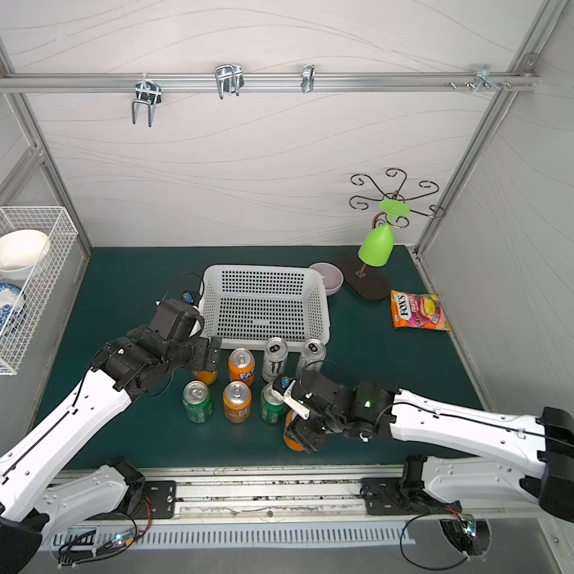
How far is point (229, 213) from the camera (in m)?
1.15
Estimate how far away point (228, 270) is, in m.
1.06
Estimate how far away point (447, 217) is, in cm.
114.3
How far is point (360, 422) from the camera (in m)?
0.55
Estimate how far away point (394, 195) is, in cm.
91.7
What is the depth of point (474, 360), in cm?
102.4
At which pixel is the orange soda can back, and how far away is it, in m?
(237, 394), 0.789 m
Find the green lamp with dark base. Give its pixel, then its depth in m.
(371, 281), 1.140 m
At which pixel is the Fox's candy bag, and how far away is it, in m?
(409, 310), 1.046 m
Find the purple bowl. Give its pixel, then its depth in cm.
(333, 276), 112.1 cm
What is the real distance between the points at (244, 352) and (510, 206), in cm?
61.6
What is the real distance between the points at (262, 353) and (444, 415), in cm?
43.3
